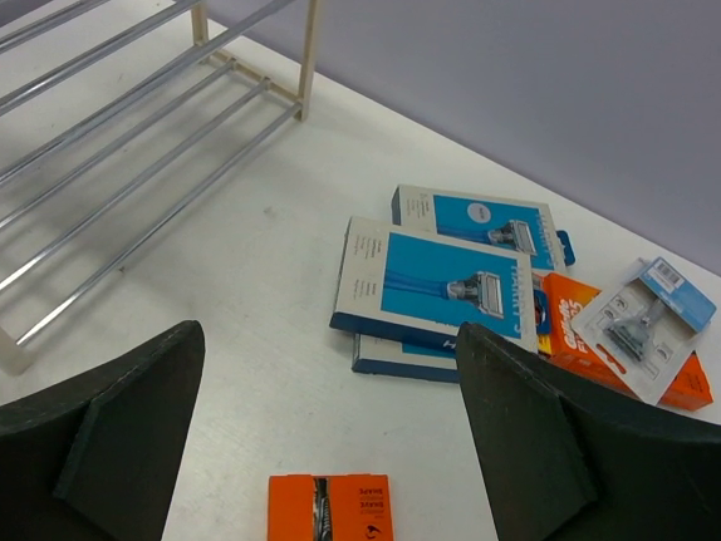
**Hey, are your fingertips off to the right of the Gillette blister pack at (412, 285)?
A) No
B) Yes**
A

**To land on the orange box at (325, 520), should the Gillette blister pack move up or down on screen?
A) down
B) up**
A

